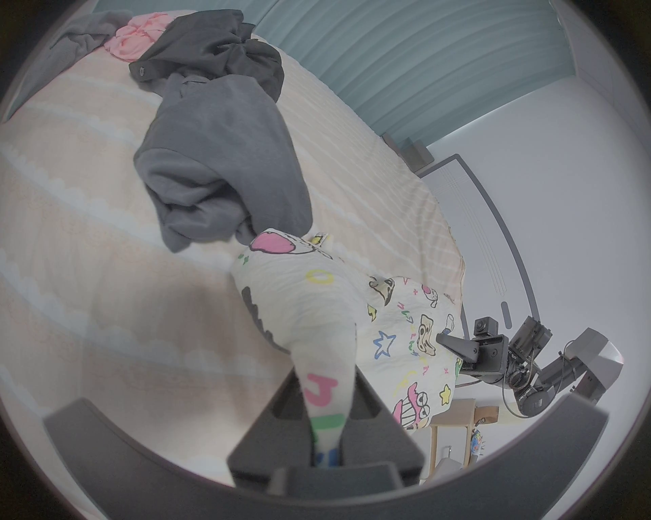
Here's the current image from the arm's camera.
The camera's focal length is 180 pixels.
The point at <486, 256> lies at roughly 83.9cm from the camera.
Comparing the point at <221, 205> and the point at <363, 213>, the smaller distance from the camera belongs to the point at <221, 205>.
Measured in 3D, the distance from the point at <456, 226> to the point at <363, 213> is 108.0cm.
Between the point at <456, 226> and the point at <389, 344>, the one closer to the camera is the point at <389, 344>.
From the viewpoint of this photo, the point at <442, 198> is 113.2cm away.
The estimated depth of the point at <302, 152> from the camera is 27.0cm.
